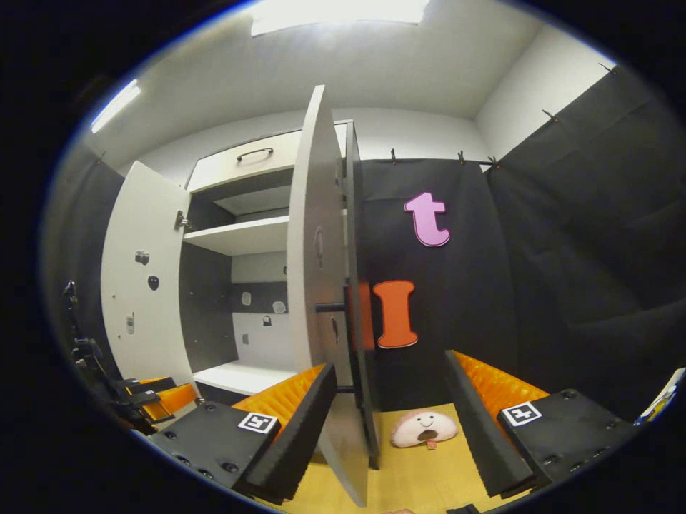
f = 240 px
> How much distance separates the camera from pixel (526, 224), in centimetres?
Maybe 67.1 centimetres.
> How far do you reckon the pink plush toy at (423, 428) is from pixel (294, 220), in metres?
The distance is about 0.801 metres.
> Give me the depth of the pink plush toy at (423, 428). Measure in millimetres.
Depth: 514 millimetres.
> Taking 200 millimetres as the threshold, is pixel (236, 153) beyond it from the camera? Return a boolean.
True
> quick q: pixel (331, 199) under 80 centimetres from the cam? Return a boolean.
True
